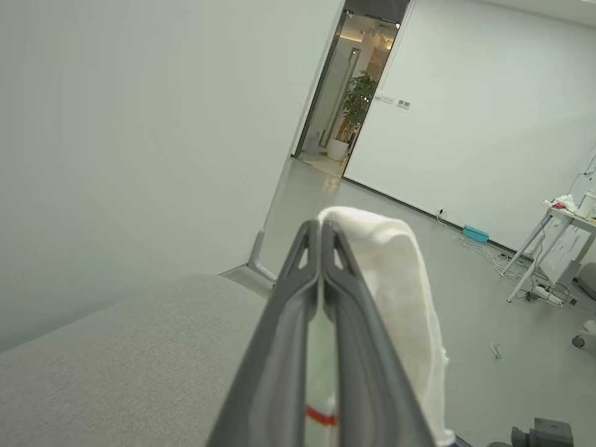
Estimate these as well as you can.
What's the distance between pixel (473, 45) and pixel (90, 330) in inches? 166.8
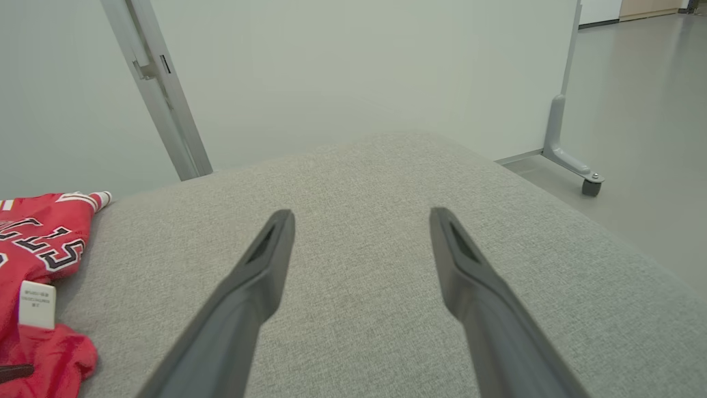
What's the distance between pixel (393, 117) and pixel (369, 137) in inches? 13.1
